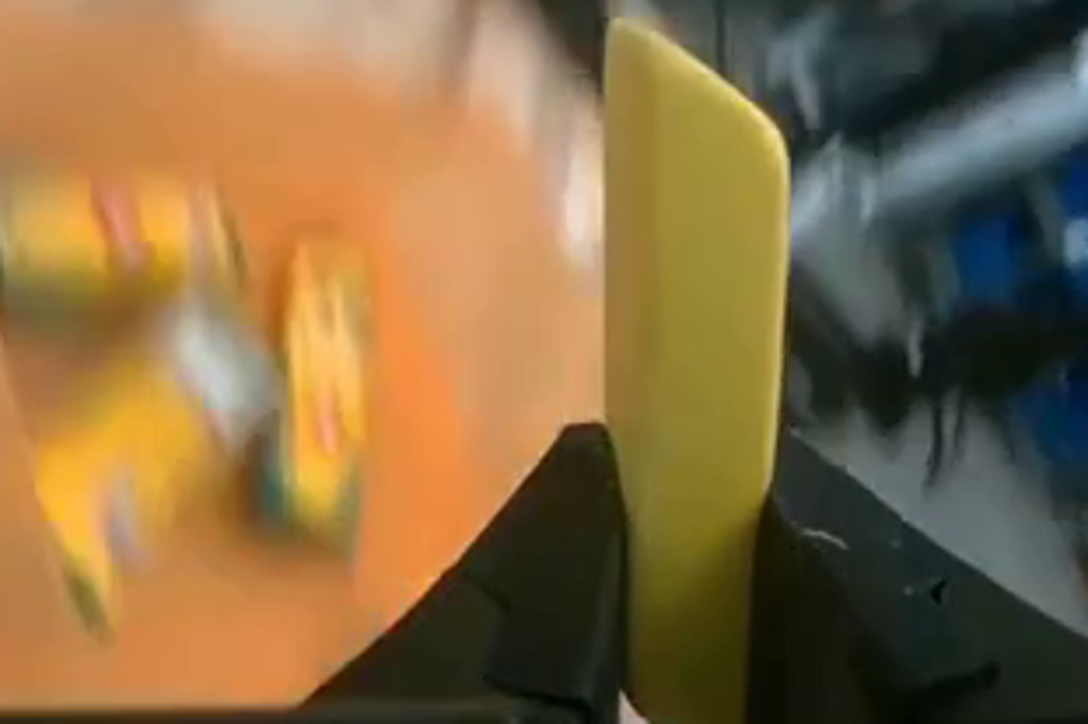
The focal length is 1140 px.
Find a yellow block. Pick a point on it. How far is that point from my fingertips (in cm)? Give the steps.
Where the fingertips would meet: at (679, 465), depth ≈ 11.0 cm
Yellow block: at (694, 148), depth ≈ 8.5 cm
Ahead = object depth - fingertip depth = 8.5 - 11.0 = -2.5 cm
Right of the fingertips ≈ -0.1 cm
Down from the fingertips ≈ -2.8 cm
Total distance = sqrt(ahead^2 + right^2 + down^2) = sqrt((-2.5)^2 + (-0.1)^2 + (-2.8)^2) = 3.8 cm
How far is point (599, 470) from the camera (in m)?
0.091
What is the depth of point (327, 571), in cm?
35.8
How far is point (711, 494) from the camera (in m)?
0.086
